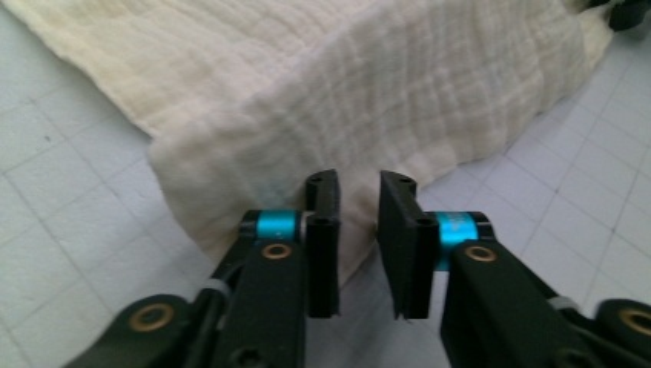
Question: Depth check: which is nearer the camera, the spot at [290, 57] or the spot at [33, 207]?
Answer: the spot at [33, 207]

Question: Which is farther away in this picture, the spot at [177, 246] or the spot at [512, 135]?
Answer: the spot at [512, 135]

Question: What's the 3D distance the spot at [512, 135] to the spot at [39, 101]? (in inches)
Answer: around 7 inches

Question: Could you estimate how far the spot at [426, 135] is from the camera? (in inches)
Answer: around 5 inches

